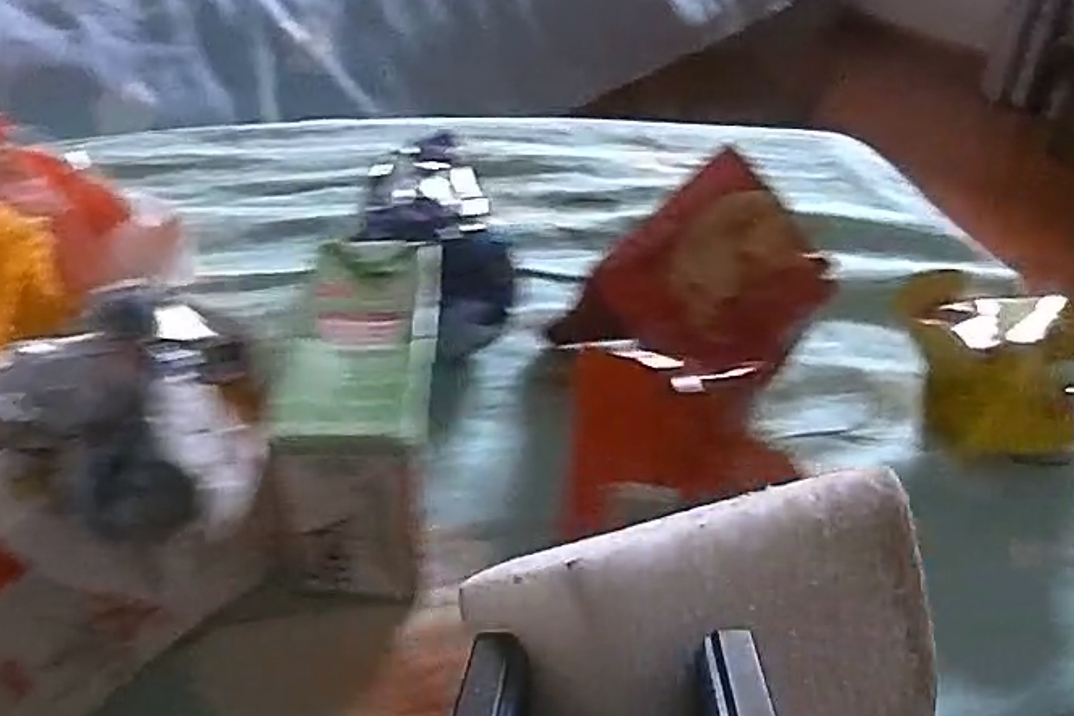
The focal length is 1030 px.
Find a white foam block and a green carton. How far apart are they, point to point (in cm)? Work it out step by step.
White foam block: at (810, 568), depth: about 13.2 cm
Green carton: at (362, 349), depth: about 20.4 cm
Difference in the image plane: about 8.4 cm
Depth difference = 20.4 - 13.2 = 7.2 cm
Straight-line distance = sqrt(difference in the image plane^2 + depth difference^2) = sqrt(8.4^2 + 7.2^2) = 11.1 cm
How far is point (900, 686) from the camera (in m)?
0.138
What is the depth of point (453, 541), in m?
0.235
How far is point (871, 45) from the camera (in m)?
2.380
